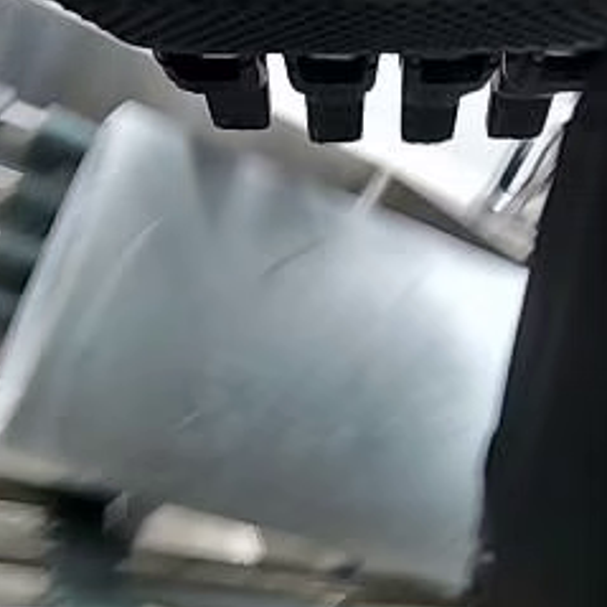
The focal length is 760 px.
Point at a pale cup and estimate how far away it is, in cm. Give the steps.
Position in the image: (250, 366)
Endpoints: (218, 515), (307, 179)
Size in pixels = √((307 - 218)² + (515 - 179)²) = 348 px
Real size ≈ 7.4 cm
Distance = focal length × real size / size in pixels = 760 × 7.4 / 348 = 16.2 cm
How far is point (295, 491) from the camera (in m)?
0.162
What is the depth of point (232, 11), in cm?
7.1
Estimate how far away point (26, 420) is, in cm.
13.8
